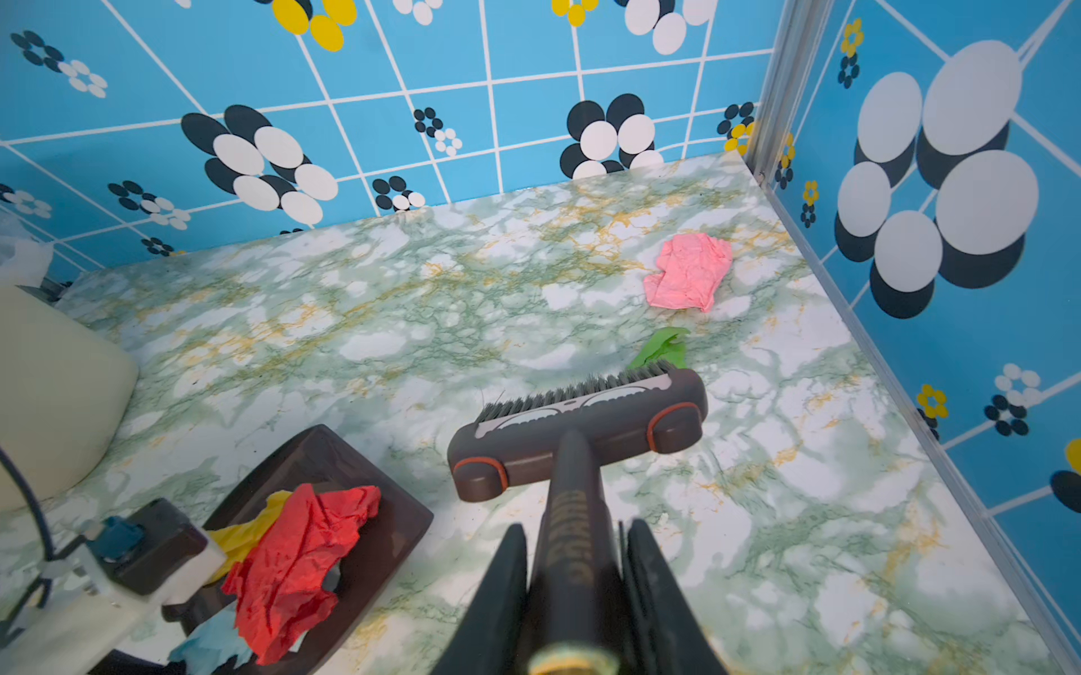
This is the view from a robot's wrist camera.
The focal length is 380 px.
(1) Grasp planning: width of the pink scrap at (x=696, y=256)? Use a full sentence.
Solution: The physical width of the pink scrap at (x=696, y=256) comes out to 78 mm.
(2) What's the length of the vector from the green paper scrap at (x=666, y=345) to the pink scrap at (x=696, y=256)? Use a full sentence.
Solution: The pink scrap at (x=696, y=256) lies at a distance from the green paper scrap at (x=666, y=345) of about 114 mm.
